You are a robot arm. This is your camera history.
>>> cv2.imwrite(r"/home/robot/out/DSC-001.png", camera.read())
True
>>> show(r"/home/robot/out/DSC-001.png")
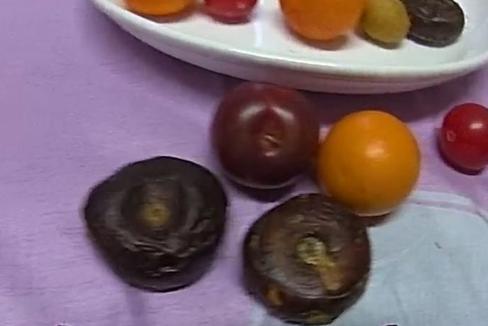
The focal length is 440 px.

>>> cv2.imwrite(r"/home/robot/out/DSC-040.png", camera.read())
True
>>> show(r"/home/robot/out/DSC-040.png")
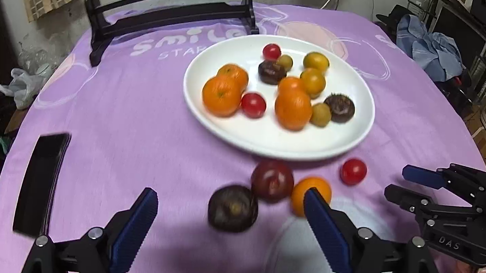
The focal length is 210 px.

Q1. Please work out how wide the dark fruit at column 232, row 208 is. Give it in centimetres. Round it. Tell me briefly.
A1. The width of the dark fruit at column 232, row 208 is 4 cm.

